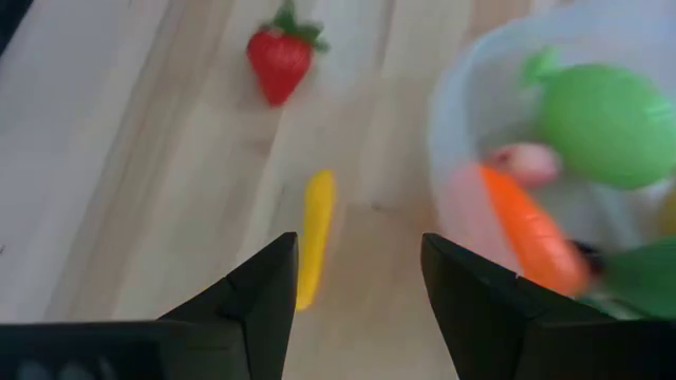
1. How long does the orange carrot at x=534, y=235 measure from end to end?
0.060 m
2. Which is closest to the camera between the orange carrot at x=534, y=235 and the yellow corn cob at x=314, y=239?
The orange carrot
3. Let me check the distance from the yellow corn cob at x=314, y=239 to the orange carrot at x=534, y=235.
0.093 m
